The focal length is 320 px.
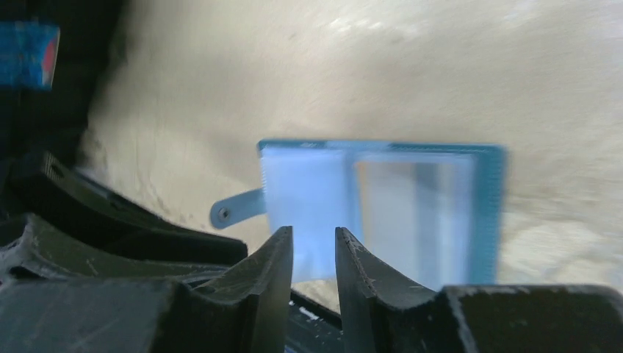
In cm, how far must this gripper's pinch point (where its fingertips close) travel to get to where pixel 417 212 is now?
7.5

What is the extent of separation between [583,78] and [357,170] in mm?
116

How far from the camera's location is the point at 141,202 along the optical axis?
393mm

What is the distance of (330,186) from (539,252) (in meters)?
0.12

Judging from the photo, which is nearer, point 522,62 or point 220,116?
point 522,62

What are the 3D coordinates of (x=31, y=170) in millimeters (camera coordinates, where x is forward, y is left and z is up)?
(129, 117, 4)

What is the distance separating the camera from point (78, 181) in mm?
152

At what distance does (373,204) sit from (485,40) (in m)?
0.11

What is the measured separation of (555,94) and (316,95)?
4.93 inches

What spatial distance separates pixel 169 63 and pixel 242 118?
3.66 inches

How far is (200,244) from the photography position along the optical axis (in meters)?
0.19

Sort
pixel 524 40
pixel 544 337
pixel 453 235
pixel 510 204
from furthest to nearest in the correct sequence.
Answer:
pixel 453 235
pixel 510 204
pixel 524 40
pixel 544 337

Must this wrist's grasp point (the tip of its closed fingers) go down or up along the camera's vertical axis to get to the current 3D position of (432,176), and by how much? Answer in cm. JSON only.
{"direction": "up", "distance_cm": 2.9}

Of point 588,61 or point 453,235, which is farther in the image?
point 453,235

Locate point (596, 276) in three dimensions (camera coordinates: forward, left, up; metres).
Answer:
(0.151, -0.134, -0.045)

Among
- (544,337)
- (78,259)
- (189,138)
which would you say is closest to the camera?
(544,337)

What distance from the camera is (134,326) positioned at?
30 millimetres

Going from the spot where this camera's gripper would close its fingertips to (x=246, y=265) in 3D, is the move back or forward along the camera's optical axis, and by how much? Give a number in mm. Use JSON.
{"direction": "back", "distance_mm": 54}

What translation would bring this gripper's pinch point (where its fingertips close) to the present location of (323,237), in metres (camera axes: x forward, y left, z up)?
(0.078, -0.006, -0.014)

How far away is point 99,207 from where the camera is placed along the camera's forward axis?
0.15 meters

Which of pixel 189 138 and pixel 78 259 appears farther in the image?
pixel 189 138

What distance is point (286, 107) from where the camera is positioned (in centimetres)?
22.1

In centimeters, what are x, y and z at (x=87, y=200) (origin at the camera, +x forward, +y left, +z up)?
(14.7, 10.7, -0.9)

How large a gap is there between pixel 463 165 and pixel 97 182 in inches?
19.06

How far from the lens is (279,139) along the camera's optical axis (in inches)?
9.19

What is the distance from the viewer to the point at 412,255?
199mm

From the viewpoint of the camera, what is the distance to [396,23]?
0.16 m
